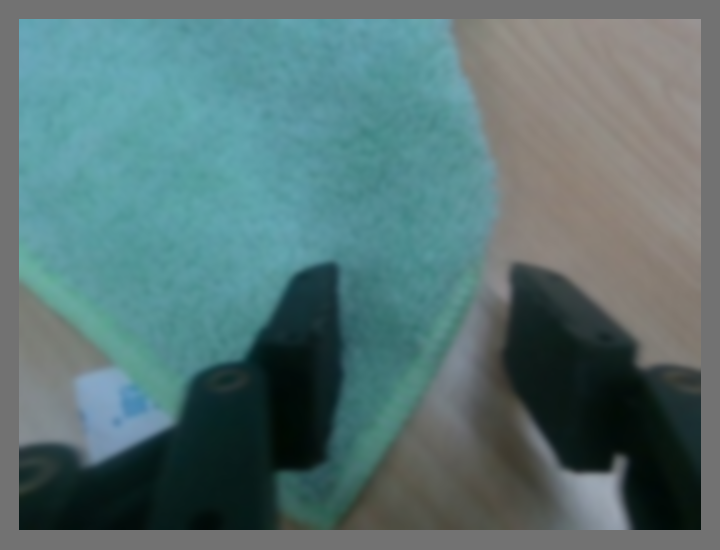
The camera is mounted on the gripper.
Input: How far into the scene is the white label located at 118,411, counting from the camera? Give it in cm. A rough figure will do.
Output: 11cm, roughly.
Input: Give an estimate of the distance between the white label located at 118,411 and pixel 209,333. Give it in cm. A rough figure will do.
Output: Roughly 3cm.
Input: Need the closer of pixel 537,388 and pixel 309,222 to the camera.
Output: The closer one is pixel 537,388.
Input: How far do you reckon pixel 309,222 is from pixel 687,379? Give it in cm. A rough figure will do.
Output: Roughly 7cm.
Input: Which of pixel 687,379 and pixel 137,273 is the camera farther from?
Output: I think pixel 137,273.
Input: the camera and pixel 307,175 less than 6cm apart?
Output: No
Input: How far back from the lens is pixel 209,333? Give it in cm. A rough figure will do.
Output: Close to 10cm.
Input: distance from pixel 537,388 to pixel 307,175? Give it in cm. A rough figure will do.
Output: roughly 7cm
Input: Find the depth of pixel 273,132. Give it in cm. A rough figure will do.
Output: The camera is 11cm from pixel 273,132.
